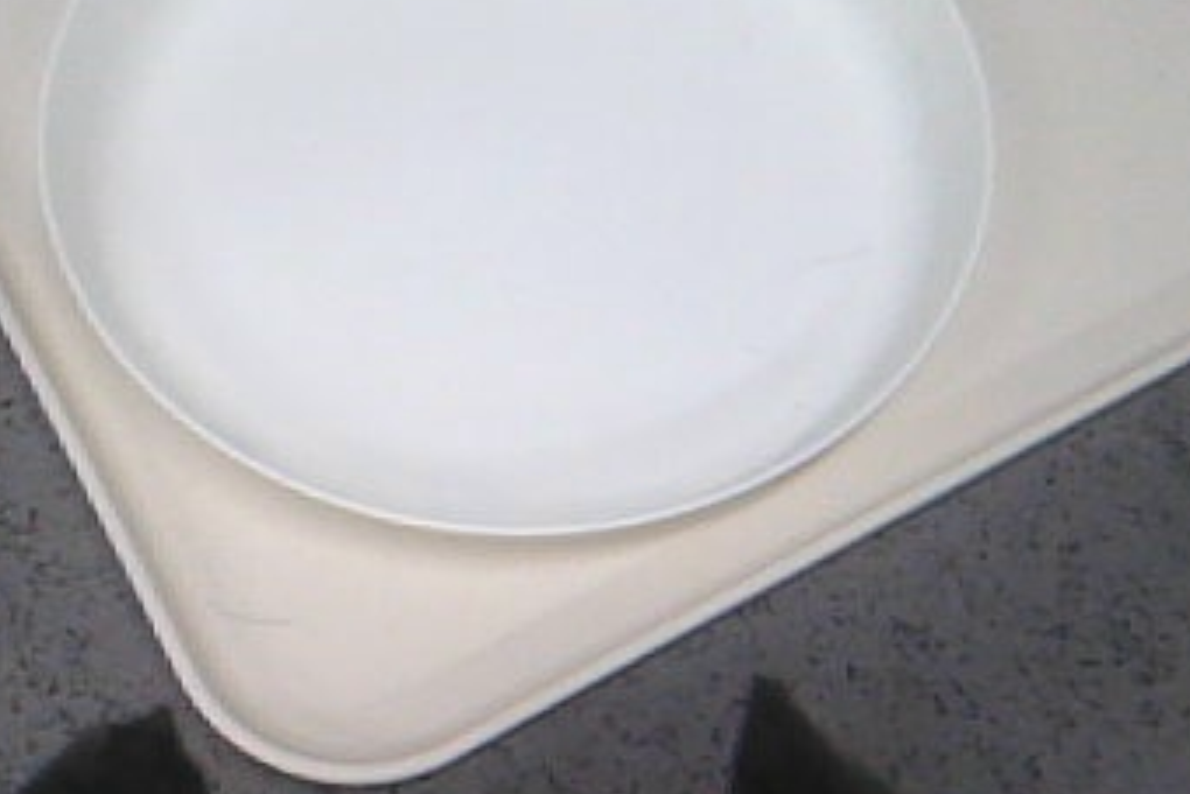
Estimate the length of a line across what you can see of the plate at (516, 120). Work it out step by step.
Real size ≈ 18.4 cm
Edge pixels: (43, 152), (988, 152)
Apparent size = 988 − 43 = 945 px
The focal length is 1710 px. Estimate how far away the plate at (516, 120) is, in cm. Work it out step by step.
Distance from the camera = focal length × real size / apparent size = 1710 × 18.4 / 945 = 33.3 cm
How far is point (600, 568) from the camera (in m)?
0.31
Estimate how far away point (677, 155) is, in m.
0.35
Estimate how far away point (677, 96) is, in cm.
35.8
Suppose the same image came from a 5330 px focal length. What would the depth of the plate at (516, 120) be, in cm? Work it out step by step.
Distance from the camera = focal length × real size / apparent size = 5330 × 18.4 / 945 = 103.8 cm
